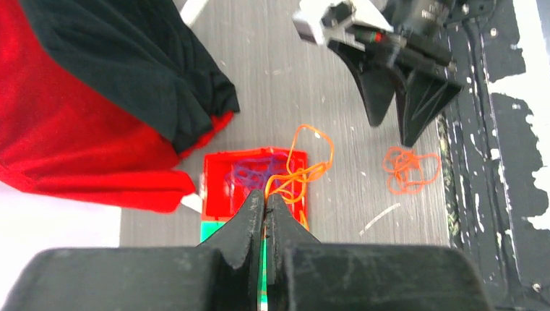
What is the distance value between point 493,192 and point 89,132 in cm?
58.2

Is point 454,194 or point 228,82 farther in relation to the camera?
point 228,82

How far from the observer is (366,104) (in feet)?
1.194

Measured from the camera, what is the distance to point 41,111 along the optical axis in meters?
0.395

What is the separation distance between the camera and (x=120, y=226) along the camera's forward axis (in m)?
0.751

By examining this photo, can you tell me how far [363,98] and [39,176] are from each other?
0.384 metres

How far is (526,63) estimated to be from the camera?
43.6 centimetres

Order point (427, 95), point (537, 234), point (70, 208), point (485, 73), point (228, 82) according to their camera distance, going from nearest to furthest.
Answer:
point (427, 95) < point (537, 234) < point (485, 73) < point (228, 82) < point (70, 208)

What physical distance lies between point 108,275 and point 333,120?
53.7 centimetres

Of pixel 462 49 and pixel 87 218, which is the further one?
pixel 87 218

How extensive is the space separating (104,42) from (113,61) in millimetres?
28

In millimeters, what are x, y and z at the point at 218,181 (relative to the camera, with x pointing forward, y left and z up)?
(584, 106, -48)

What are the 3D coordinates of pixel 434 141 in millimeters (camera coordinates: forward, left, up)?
(476, -242, 21)

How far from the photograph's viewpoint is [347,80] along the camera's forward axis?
1.798 feet

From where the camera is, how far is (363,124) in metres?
0.526

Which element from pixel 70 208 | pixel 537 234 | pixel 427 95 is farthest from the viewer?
pixel 70 208

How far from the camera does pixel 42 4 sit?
0.310m

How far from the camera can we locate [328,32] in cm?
26.0

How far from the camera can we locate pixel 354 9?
10.23 inches

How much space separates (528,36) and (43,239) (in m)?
0.908

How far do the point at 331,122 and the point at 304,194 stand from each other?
0.443 ft

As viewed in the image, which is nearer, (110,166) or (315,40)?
(315,40)

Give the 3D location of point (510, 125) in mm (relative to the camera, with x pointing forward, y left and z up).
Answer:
(434, -326, 41)
